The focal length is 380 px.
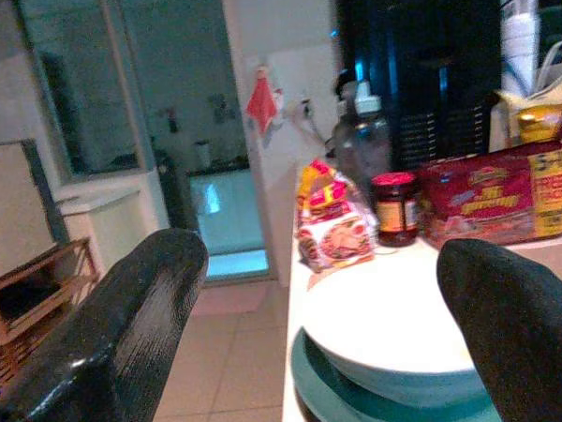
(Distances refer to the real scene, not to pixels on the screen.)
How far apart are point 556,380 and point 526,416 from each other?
1.2 centimetres

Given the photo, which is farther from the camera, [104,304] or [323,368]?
[323,368]

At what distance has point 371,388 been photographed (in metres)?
0.23

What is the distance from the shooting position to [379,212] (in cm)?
56.7

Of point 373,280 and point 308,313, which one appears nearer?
point 308,313

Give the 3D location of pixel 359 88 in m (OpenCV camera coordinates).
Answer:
(0.122, -0.190, 0.590)

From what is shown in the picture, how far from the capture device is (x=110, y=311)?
6.3 cm

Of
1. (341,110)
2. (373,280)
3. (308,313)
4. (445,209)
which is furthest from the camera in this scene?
(341,110)

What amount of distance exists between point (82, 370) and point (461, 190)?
20.25 inches

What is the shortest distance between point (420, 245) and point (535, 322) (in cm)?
51.9

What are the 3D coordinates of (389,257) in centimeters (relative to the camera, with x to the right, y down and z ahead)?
(15.4, 6.6, 54.0)

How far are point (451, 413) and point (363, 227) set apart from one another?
0.30m

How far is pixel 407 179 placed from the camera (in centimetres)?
54.8

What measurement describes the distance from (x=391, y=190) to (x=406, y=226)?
0.06m

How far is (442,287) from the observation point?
0.329 ft

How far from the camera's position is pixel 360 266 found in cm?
34.8

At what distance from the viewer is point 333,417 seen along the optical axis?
226mm

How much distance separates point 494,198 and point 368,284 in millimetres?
263

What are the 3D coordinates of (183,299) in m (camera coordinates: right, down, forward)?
(-0.022, 0.020, 0.086)

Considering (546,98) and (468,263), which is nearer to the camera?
(468,263)

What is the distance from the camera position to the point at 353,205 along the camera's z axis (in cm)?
52.3

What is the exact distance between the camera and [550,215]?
49.0 centimetres

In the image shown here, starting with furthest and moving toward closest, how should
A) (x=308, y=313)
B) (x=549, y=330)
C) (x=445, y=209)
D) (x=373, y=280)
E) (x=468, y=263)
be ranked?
(x=445, y=209) → (x=373, y=280) → (x=308, y=313) → (x=468, y=263) → (x=549, y=330)
